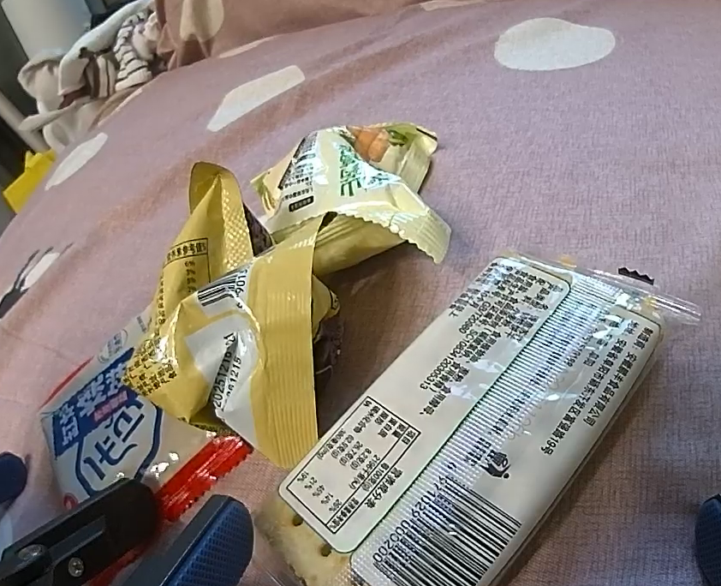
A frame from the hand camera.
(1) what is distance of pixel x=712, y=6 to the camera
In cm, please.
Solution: 26.4
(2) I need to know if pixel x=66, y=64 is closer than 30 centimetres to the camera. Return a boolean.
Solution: false
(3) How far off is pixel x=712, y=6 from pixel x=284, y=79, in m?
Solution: 0.299
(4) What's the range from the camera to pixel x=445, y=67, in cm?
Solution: 27.9
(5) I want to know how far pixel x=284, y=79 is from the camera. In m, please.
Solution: 0.344
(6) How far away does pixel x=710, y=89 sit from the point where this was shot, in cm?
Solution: 19.5
